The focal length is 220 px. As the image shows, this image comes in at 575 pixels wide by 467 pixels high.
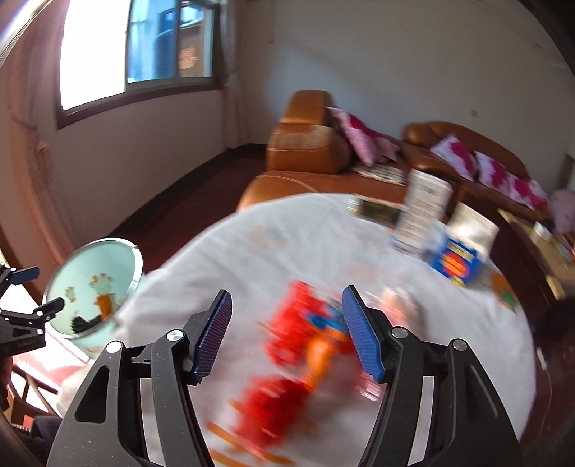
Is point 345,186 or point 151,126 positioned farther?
point 151,126

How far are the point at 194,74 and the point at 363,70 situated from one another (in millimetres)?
1814

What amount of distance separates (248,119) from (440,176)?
222.5cm

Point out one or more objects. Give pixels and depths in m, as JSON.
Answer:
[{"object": "boxes", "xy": [453, 259], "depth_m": 0.272}, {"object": "red wrappers", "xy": [298, 345], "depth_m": 0.184}]

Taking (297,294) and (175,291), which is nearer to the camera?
(297,294)

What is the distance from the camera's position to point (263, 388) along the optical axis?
0.472 feet

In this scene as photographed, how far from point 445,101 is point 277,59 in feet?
6.743

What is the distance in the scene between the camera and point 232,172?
2.207 metres

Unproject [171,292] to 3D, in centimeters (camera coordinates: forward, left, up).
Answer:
(23.7, 13.6, -6.9)

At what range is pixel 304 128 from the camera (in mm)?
1194

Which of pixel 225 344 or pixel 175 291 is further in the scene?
pixel 175 291

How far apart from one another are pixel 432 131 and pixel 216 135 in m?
2.363

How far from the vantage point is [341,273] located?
295mm

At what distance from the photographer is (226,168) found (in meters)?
2.314

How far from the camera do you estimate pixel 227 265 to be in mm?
289

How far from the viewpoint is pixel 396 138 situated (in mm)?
2203

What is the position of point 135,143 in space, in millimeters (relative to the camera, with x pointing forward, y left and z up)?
(1172, 1023, 628)

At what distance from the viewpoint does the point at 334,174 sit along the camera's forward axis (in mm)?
1171
